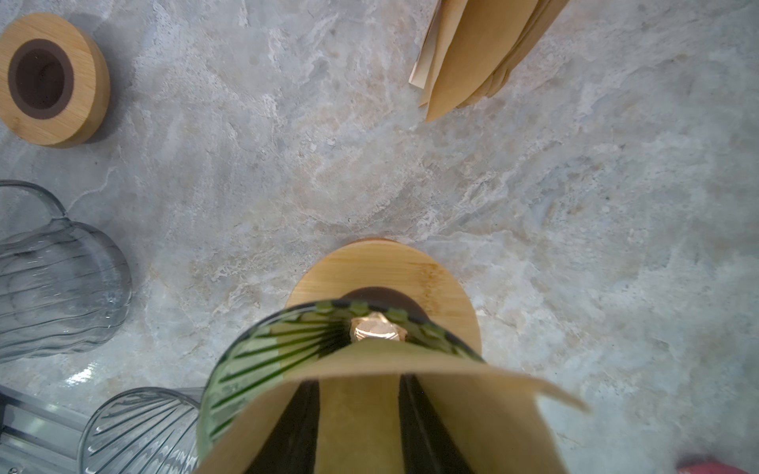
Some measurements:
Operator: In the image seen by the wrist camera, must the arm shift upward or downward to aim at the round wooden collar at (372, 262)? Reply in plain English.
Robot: It has to go up to point at the round wooden collar at (372, 262).
